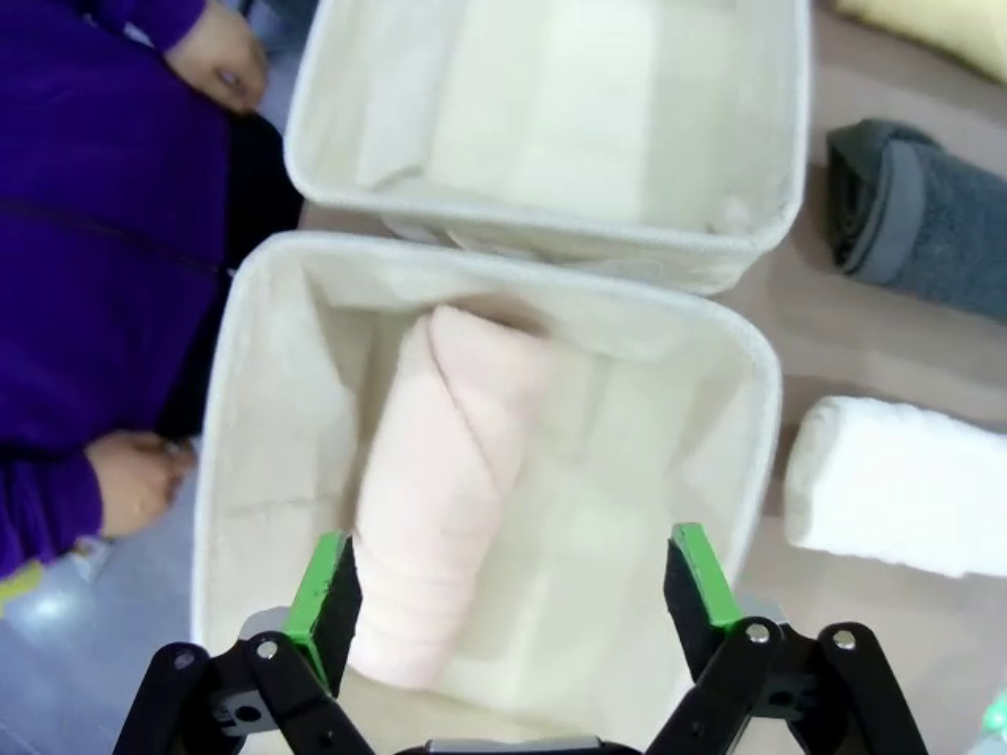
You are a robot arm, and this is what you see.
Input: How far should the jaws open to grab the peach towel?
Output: I'd say 7.5 cm.
